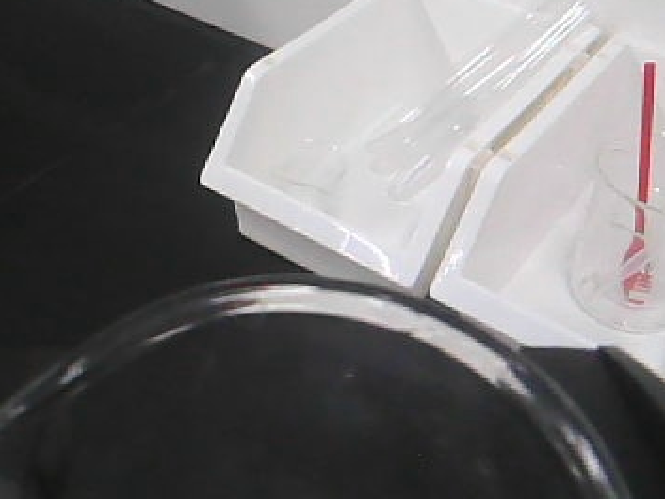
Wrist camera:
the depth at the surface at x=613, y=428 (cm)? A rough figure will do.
10cm, roughly.
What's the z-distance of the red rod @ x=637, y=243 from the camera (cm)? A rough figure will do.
Estimated at 59cm.
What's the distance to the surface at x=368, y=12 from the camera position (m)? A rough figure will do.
Approximately 0.65m.
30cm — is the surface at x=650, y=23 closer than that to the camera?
No
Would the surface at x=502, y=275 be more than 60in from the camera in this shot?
No
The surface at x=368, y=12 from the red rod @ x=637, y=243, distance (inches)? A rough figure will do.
roughly 9in
